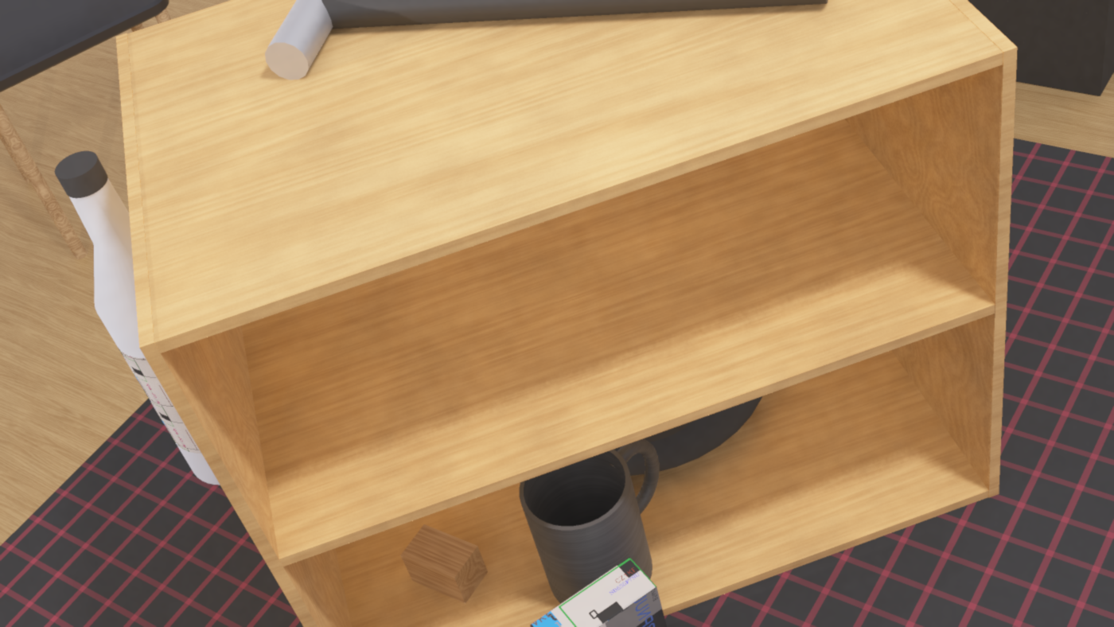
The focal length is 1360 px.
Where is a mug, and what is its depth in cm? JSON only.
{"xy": [586, 504], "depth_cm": 96.1}
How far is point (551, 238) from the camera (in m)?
0.944
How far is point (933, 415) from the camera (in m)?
0.999
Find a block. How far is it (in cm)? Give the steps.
Location: (444, 563)
Edges: (407, 546), (481, 579)
Size in pixels = √((481 - 407)² + (579 - 546)²) = 81 px
True size ≈ 5.7 cm
Distance = focal length × true size / size in pixels = 1360 × 5.7 / 81 = 95.7 cm
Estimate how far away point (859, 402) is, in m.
1.022
